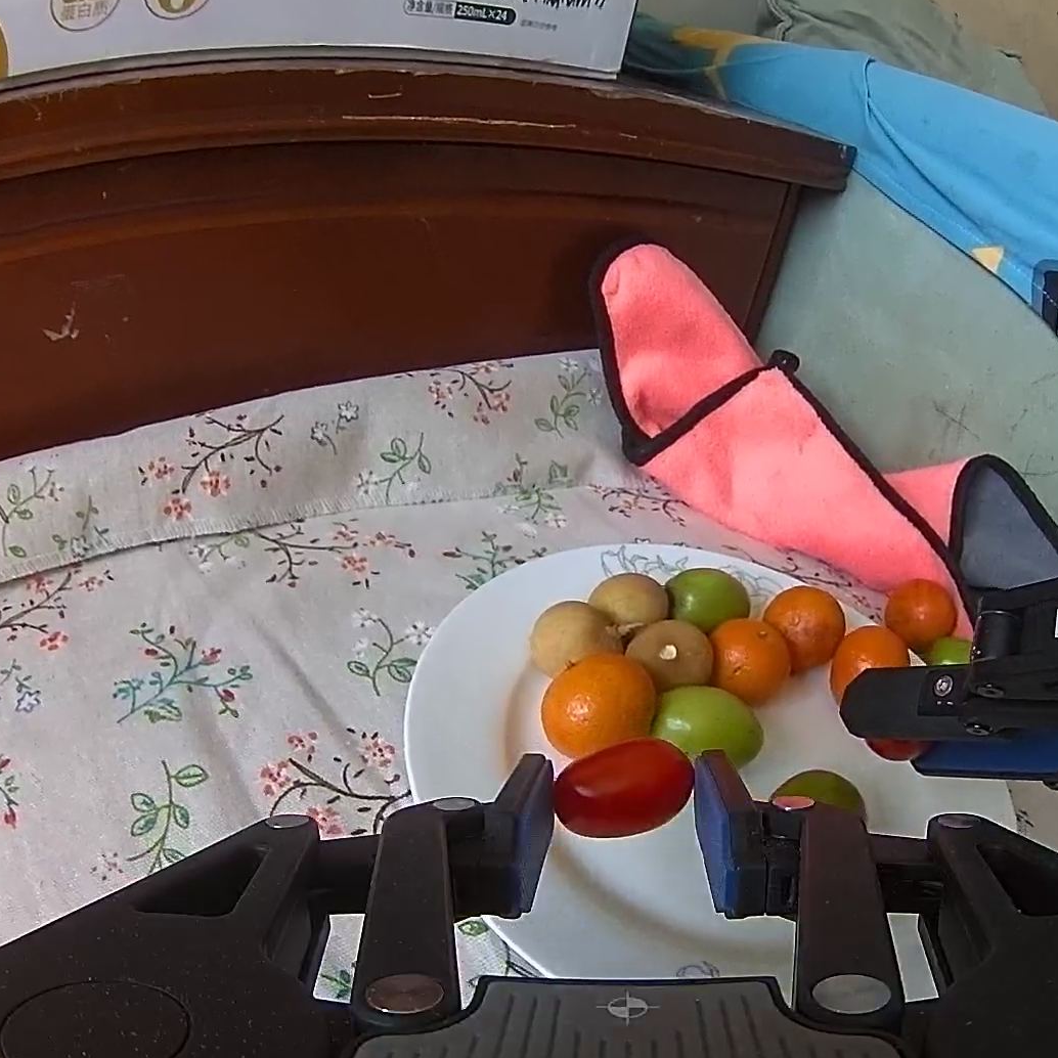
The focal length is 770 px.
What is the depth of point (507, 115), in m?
0.263
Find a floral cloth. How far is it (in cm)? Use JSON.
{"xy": [119, 597], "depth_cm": 23.5}
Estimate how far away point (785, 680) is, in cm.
26.0
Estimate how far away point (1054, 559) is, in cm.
32.8
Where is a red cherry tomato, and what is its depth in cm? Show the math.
Position in the image: (623, 786)
Endpoints: (609, 745), (639, 834)
Apparent size = √((639 - 609)² + (834 - 745)²) = 94 px
Actual size ≈ 1.8 cm
Distance from the camera = focal length · actual size / apparent size = 770 · 1.8 / 94 = 14.7 cm
